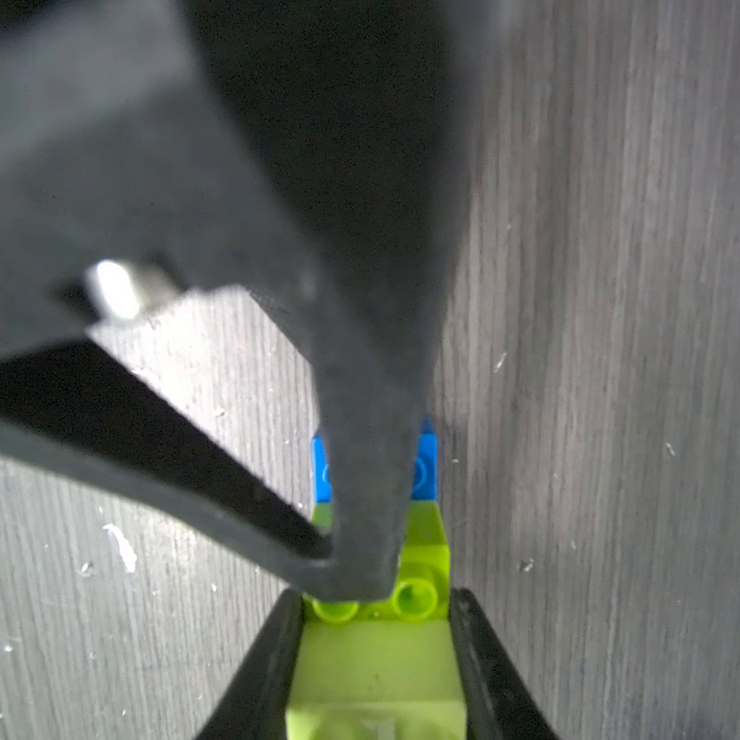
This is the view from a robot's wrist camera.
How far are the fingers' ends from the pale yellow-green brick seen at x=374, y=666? Approx. 0.7 inches
